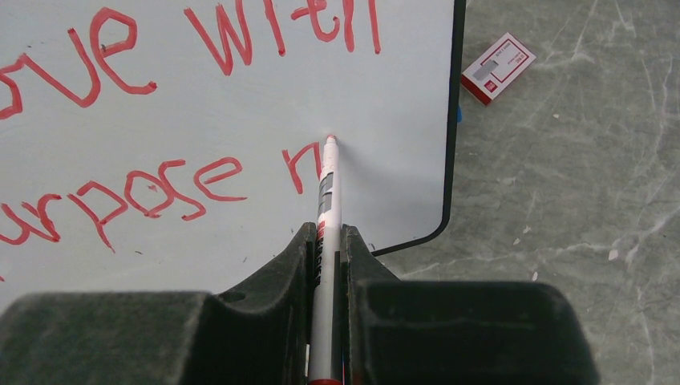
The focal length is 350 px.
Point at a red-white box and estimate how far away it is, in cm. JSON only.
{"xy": [506, 59], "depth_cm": 32.1}
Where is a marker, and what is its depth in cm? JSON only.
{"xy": [324, 344], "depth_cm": 9.7}
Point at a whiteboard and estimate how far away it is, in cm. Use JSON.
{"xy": [154, 130], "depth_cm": 16.6}
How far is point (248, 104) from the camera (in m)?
0.17
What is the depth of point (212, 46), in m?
0.15
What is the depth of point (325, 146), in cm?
18.5
